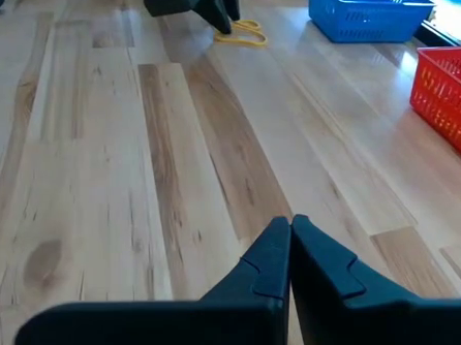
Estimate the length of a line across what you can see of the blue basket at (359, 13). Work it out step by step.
Physical size ≈ 16.2 cm
Opposite edges: (309, 14), (429, 14)
Size in pixels = 429 - 309 = 120 px
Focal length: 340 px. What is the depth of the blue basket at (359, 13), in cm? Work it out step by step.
Depth = focal length × physical size / size in pixels = 340 × 16.2 / 120 = 45.9 cm
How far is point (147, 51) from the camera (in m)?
0.37
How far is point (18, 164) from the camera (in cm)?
23.1
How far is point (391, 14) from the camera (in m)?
0.44
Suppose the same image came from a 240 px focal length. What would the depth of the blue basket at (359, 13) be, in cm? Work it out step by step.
Depth = focal length × physical size / size in pixels = 240 × 16.2 / 120 = 32.4 cm
